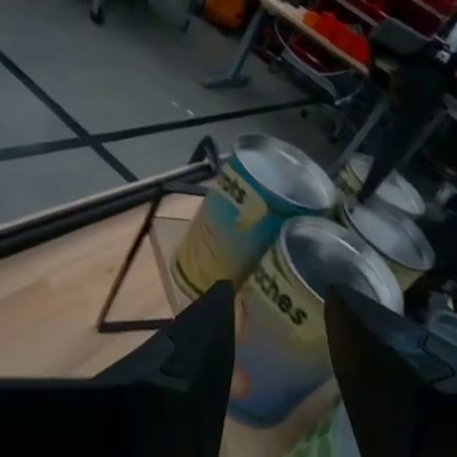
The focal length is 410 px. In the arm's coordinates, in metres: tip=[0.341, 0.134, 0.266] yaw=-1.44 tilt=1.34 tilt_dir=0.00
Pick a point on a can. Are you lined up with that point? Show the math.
Can: pixel (273, 185)
Spot straight below the gripper: below the image
Error right in the image ≈ 0.015 m
Error up in the image ≈ 0.115 m
Image right, in the arm's axes = (cos(yaw), sin(yaw)) = (cos(-1.44), sin(-1.44)) = (0.130, -0.991)
Image up, in the arm's axes = (-sin(yaw), cos(yaw)) = (0.991, 0.130)
Move = error right * image right + error up * image up = 0.015 * (0.130, -0.991) + 0.115 * (0.991, 0.130) = (0.116, 0.000) m
New position = tip + move = (0.341, 0.134) + (0.116, 0.000) = (0.457, 0.134) m
Distance to move = sqrt(0.116^2 + 0.000^2) = 0.116 m
Lined up (within 0.02 m)? 0.116 >= 0.02, so no
